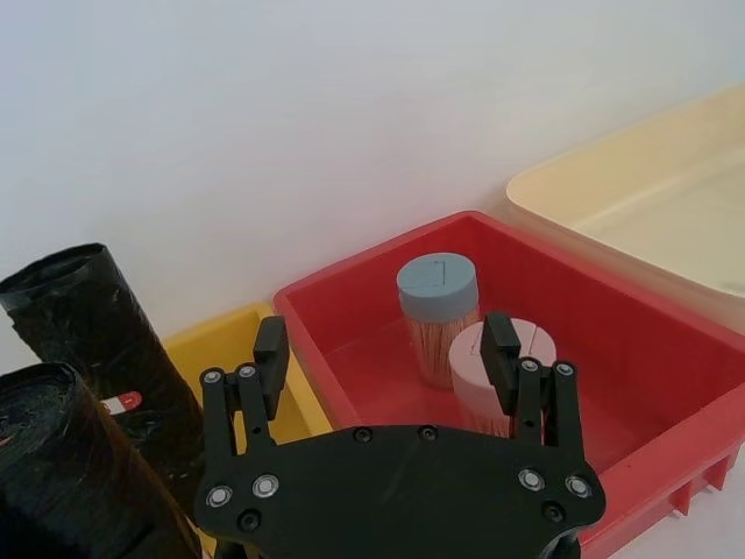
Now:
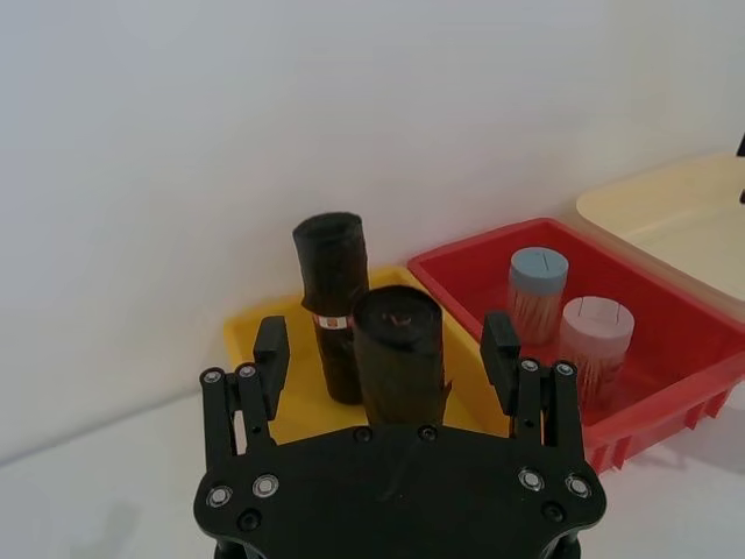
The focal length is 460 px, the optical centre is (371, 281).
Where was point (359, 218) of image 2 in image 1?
[102, 248]
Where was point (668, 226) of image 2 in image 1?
[642, 201]
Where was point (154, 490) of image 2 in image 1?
out of view
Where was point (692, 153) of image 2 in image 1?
[661, 107]
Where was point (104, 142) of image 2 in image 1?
out of view
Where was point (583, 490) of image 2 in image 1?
on the gripper
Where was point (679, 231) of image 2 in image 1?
[657, 205]
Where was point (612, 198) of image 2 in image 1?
[558, 175]
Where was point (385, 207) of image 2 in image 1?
[217, 228]
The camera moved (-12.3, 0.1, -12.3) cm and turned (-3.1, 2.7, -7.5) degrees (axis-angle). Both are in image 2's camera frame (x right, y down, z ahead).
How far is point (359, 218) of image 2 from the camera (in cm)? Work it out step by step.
Match in image 1: (102, 248)
Lens distortion: small
Corrected for the turn = (102, 248) rotated by (3.1, -2.7, 7.5) degrees = (79, 184)
Shift in x = 79 - 359 = -280 px
Pixels from centre = 79 - 371 = -292 px
Depth = (focal length × move right - pixels from centre × move ahead) / shift = (460 × (-12.3) - (-292) × (-12.3)) / (-280) = (-5658 - 3591.6) / (-280) = -9249.6 / (-280) = 33.0 cm
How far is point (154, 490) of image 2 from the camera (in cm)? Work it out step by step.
Match in image 1: out of view, so can't triangulate
Estimated depth ≈ 34.1 cm
